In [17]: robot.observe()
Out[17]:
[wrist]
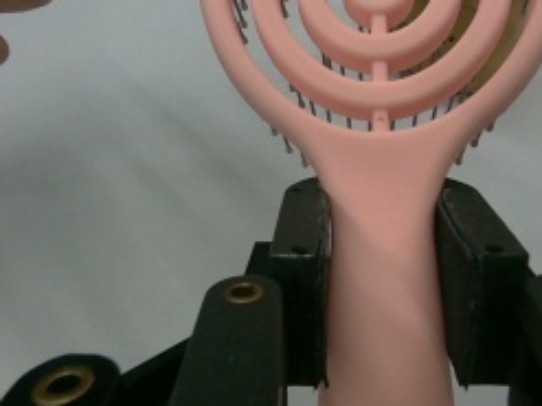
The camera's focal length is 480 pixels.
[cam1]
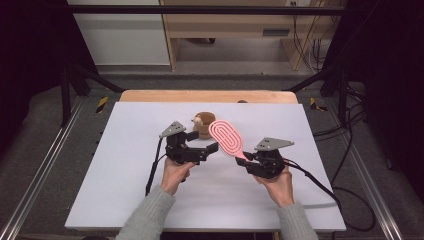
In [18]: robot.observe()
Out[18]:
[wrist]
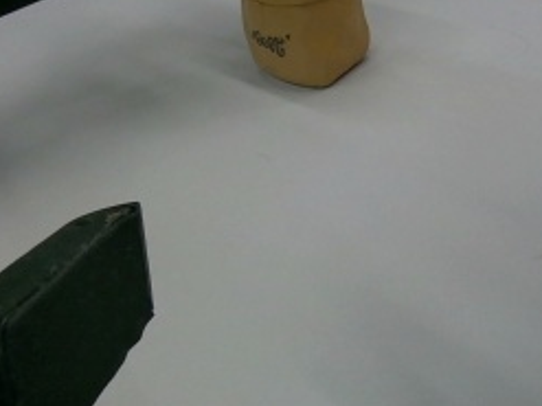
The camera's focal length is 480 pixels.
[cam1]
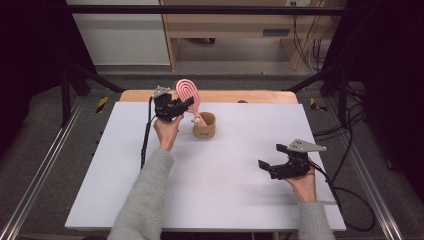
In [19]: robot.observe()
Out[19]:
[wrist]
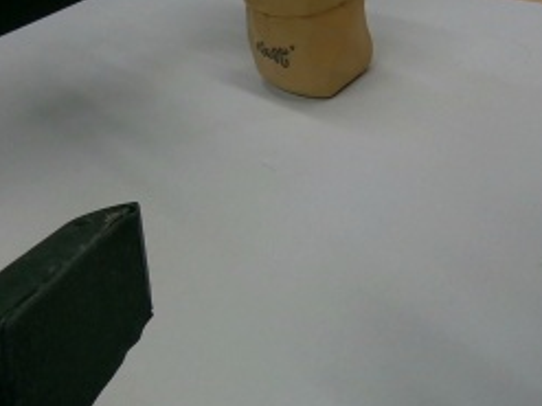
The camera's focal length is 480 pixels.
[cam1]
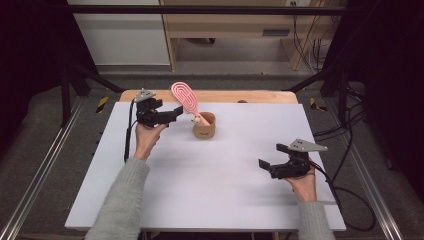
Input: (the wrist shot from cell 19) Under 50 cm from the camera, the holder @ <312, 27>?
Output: Yes.
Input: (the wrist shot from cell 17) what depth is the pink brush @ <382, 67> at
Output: 9.2 cm.
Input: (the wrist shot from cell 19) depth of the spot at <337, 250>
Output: 21.7 cm.
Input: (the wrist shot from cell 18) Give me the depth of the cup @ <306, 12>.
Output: 27.1 cm.
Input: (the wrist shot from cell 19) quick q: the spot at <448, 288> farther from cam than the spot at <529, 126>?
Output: No.
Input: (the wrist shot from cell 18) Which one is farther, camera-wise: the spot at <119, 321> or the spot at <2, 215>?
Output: The spot at <2, 215>.
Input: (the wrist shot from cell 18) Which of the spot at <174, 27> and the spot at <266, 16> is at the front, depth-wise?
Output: The spot at <266, 16>.
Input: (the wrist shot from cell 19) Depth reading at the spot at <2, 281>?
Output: 6.8 cm.
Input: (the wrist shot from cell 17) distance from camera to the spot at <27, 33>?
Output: 41.1 cm.
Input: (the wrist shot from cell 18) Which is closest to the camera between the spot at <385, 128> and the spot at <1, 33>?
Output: The spot at <385, 128>.
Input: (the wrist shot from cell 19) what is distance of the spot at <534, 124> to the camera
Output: 24.1 cm.
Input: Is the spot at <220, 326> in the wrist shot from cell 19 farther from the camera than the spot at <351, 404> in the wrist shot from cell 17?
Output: Yes.
